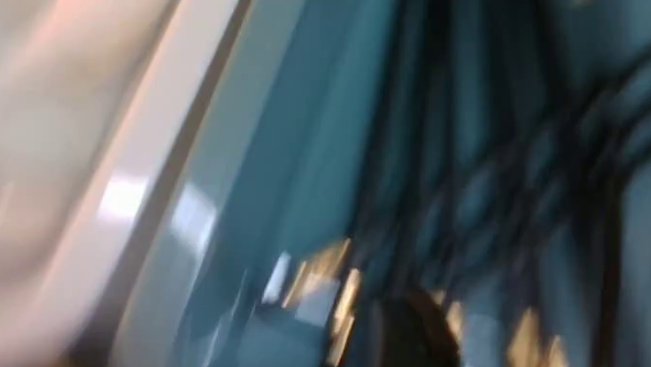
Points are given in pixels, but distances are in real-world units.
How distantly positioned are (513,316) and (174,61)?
151 mm

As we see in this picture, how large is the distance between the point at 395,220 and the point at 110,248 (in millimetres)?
122

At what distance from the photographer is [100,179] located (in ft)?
0.753

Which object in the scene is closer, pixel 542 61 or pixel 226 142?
pixel 226 142

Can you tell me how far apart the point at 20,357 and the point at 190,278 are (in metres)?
0.047

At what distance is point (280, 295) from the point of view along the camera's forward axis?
0.304 meters

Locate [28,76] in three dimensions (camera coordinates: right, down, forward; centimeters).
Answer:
(-9.3, -3.4, 26.7)

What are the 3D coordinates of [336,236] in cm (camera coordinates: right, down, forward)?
(0.4, 1.9, 31.1)

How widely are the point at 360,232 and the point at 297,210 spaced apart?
0.078ft

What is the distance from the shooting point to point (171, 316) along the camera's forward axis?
22.3 centimetres

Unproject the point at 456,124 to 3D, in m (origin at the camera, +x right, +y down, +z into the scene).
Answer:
(0.049, -0.022, 0.329)

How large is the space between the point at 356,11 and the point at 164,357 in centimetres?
16.6

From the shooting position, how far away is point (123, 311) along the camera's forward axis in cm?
22.4

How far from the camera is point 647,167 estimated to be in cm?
33.2

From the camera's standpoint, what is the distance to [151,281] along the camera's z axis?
22.3 centimetres

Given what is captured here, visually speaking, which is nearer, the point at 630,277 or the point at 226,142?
the point at 226,142

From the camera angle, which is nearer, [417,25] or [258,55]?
[258,55]

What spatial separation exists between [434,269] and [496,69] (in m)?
0.082

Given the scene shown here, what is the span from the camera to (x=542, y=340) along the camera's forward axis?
1.017 ft

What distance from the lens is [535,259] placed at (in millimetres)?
317

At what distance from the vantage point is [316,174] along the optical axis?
314 millimetres
